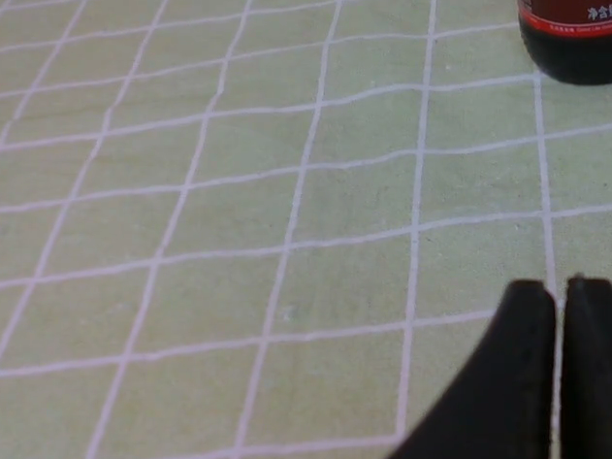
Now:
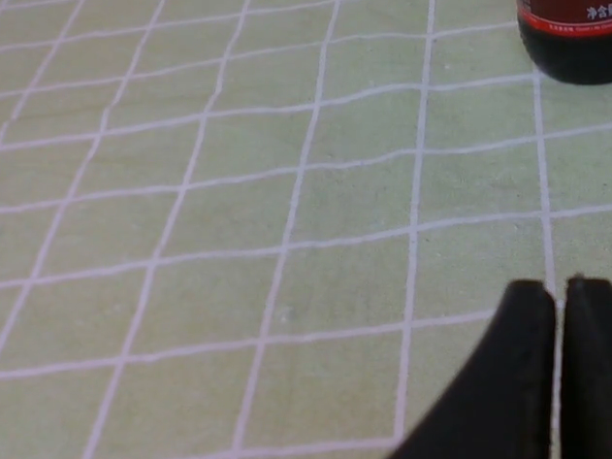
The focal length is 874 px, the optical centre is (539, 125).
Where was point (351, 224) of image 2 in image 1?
[353, 224]
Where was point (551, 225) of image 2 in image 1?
[552, 225]
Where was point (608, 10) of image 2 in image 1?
[609, 10]
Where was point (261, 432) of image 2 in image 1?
[263, 430]
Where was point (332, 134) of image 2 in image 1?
[333, 134]
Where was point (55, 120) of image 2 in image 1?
[58, 120]
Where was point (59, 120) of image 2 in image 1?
[62, 120]
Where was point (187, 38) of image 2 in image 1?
[189, 38]
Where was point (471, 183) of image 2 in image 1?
[473, 183]
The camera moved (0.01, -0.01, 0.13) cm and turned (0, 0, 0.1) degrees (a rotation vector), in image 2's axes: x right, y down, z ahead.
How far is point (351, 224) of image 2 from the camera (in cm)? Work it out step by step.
In image 1: (353, 224)
Lens distortion: small
With the camera's turn undone = (353, 224) rotated by (0, 0, -0.1) degrees = (353, 224)
Parallax in x = 353 − 351 = 2 px, too small to triangulate
Estimated depth ≈ 31.9 cm
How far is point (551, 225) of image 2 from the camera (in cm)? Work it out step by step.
In image 1: (552, 225)
Lens distortion: small
With the camera's turn undone = (552, 225) rotated by (0, 0, -0.1) degrees = (552, 225)
Parallax in x = 552 − 551 = 1 px, too small to triangulate
Estimated depth ≈ 30.6 cm
